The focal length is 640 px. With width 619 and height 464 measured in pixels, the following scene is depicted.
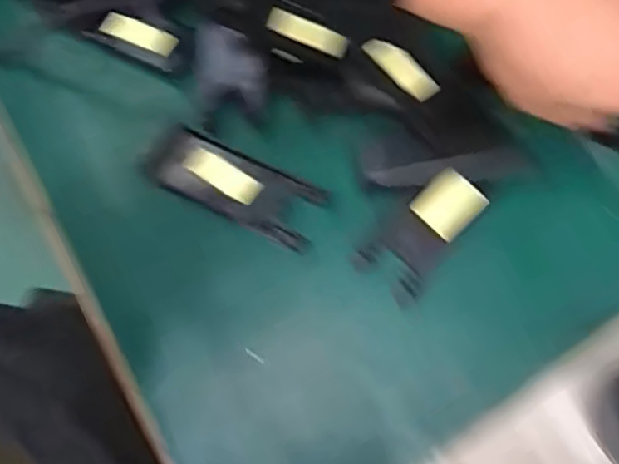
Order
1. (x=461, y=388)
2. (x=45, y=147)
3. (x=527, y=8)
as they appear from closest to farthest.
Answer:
(x=527, y=8)
(x=461, y=388)
(x=45, y=147)

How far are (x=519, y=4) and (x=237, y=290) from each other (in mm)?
234

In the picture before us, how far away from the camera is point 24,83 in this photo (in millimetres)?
411

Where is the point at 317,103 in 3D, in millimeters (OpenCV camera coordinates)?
(5, -77, 377)

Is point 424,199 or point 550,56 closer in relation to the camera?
point 550,56

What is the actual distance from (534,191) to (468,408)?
0.405 feet

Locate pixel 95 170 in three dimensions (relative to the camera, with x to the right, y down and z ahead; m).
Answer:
(-0.127, -0.038, 0.397)

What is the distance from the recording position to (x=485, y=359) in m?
0.348

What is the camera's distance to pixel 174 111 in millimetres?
395

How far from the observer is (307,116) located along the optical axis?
377mm

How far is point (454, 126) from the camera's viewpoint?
13.83 inches

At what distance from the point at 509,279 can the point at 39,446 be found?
0.843ft

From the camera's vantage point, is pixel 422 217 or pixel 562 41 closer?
pixel 562 41

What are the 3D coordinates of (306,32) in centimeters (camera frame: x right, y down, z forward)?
(-0.2, -12.3, 38.7)

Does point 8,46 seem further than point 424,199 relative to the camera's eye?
Yes

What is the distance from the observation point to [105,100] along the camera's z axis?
40.5 centimetres

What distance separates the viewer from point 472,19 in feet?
0.745

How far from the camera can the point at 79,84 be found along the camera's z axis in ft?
1.335

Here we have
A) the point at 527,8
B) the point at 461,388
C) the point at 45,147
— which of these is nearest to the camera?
the point at 527,8

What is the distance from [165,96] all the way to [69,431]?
19.4 cm

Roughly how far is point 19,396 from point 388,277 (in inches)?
7.95

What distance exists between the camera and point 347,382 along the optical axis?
36.3 centimetres

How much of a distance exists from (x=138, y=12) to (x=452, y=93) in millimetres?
206
